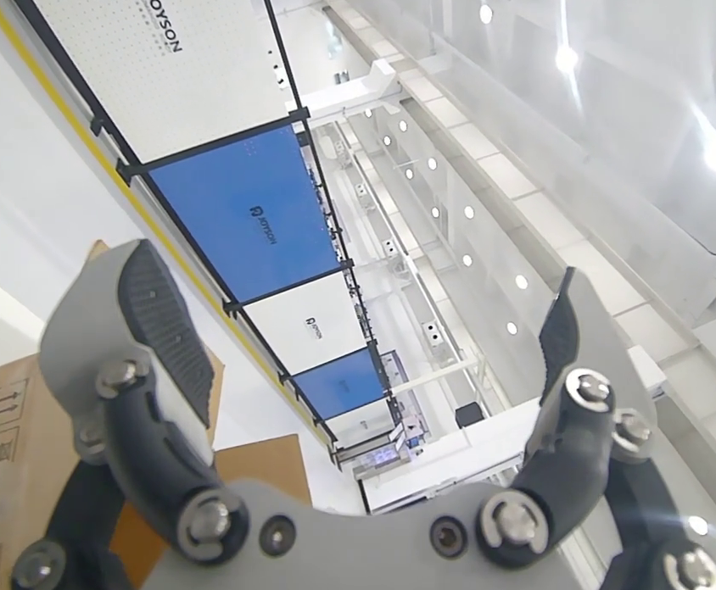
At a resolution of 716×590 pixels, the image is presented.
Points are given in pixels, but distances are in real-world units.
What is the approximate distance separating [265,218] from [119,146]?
1.044 metres

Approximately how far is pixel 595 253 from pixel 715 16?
15.672 ft

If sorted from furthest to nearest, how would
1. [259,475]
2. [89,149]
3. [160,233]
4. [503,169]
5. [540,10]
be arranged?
[503,169], [540,10], [160,233], [89,149], [259,475]

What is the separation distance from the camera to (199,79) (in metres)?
2.118

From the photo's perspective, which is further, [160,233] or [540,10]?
[540,10]

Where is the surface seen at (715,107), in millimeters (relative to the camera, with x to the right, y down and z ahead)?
(6031, -3126, 6141)

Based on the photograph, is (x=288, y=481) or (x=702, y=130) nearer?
(x=288, y=481)

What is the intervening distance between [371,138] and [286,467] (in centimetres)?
1319.8

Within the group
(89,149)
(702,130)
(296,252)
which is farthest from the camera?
(702,130)

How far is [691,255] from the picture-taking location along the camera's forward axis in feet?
24.922

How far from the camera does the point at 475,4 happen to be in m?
9.548

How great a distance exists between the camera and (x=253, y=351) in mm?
3996

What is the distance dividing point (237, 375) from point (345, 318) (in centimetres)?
125.4

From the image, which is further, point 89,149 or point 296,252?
point 296,252

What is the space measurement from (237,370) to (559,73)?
932.8cm

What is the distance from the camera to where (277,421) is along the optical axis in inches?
162.39

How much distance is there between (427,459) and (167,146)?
696.9 cm

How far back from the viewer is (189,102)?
7.217 feet

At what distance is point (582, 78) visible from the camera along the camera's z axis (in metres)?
8.034

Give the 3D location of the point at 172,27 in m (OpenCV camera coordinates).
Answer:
(-0.945, -1.350, 1.890)

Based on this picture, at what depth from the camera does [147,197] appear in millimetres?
2604

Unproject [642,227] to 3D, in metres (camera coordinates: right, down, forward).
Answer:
(5.993, -1.397, 8.223)

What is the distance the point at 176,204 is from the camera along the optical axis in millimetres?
2677
